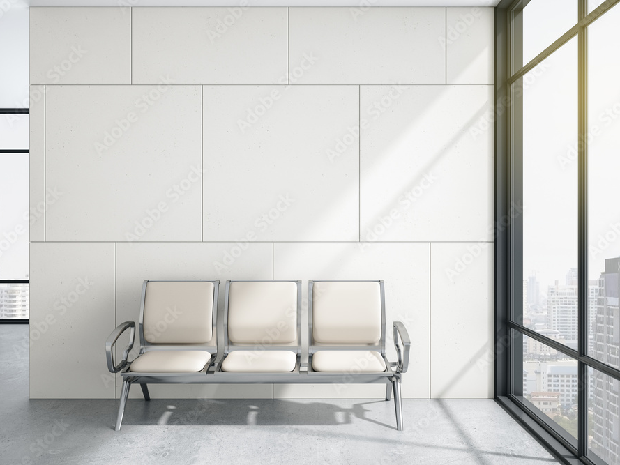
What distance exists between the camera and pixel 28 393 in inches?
146

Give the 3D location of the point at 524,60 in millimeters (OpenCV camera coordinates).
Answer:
(1574, -1262, 3320)

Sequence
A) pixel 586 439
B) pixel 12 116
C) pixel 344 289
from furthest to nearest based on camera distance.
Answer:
pixel 12 116 → pixel 344 289 → pixel 586 439

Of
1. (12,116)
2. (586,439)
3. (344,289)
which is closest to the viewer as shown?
(586,439)

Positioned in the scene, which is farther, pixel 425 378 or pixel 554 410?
pixel 425 378

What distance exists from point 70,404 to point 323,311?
2045 mm

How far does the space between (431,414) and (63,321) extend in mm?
2871

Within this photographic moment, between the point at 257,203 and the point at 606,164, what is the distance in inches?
90.5

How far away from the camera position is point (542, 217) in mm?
3025

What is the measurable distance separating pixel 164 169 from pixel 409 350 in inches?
88.7

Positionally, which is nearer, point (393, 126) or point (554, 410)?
point (554, 410)

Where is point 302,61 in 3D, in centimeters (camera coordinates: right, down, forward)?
(-6, -134, 357)

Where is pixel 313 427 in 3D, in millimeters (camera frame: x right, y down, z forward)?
(24, 1302, 3047)

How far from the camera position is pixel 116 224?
3582 mm

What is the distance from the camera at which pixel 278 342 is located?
3315mm

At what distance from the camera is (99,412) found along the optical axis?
11.0ft

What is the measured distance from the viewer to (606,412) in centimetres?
233

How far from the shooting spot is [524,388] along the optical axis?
3.37 metres

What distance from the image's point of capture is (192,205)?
3.57 metres

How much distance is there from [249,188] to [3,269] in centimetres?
497

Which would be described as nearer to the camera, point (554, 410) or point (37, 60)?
point (554, 410)

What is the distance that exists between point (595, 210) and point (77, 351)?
145 inches

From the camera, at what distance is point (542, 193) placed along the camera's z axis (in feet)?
9.91
